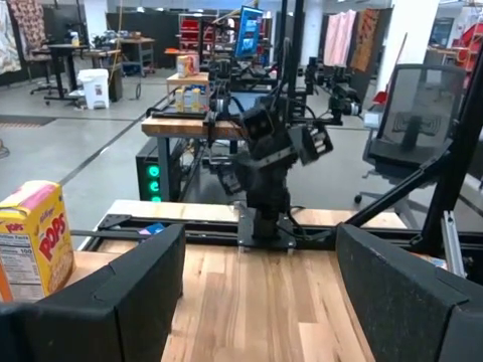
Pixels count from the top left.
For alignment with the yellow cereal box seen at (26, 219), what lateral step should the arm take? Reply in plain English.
The left/right gap between the gripper fingers and the yellow cereal box seen at (26, 219) measures 215 millimeters to the left.
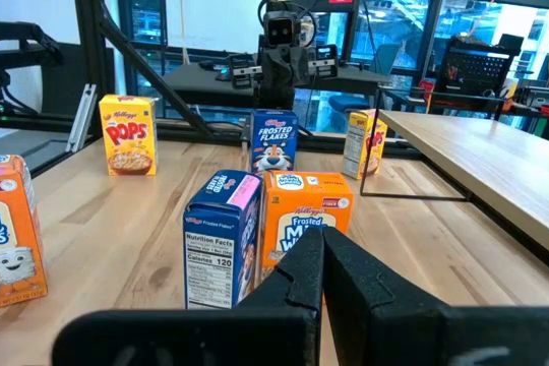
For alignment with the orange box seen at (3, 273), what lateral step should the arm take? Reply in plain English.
The left/right gap between the gripper fingers and the orange box seen at (3, 273) measures 252 millimeters to the left.
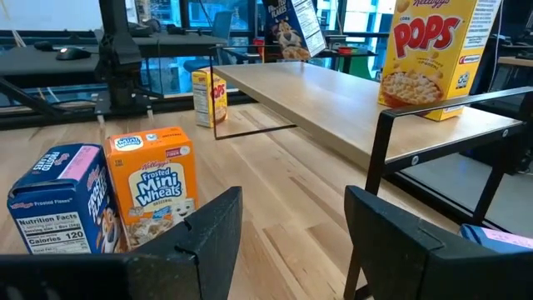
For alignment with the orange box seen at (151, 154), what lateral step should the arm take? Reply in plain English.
The left/right gap between the gripper fingers and the orange box seen at (151, 154) measures 121 millimeters to the left.
